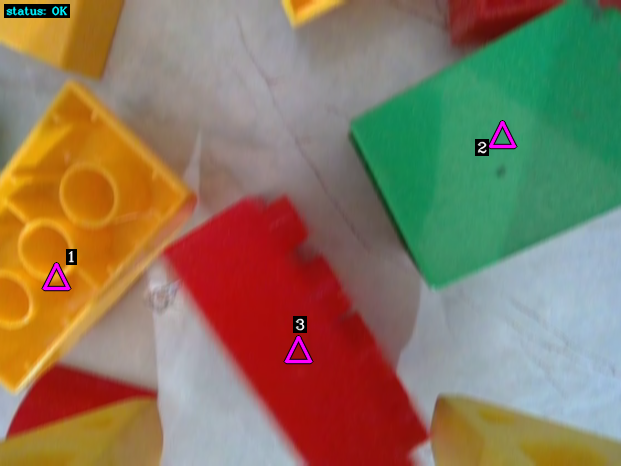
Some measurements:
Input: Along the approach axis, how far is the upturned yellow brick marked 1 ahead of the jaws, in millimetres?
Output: It's 12 mm.
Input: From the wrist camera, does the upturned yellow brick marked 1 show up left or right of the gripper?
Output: Easy: left.
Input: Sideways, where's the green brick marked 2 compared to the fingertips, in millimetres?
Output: It's 31 mm to the right.
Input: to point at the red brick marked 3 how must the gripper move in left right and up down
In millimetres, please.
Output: It needs 0 mm to the right and 20 mm up.
